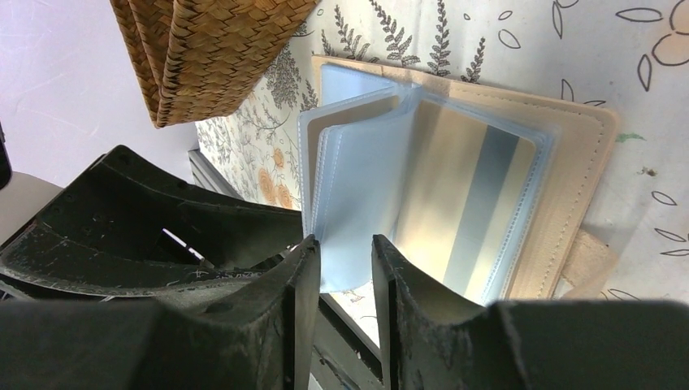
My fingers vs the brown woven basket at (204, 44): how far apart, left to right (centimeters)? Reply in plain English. Compared with the fingertips, the brown woven basket at (204, 44) sits off to the side by 8.4 cm to the left.
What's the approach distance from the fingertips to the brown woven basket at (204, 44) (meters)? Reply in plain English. Along where the gripper points, the separation between its tips and the brown woven basket at (204, 44) is 0.120 m.
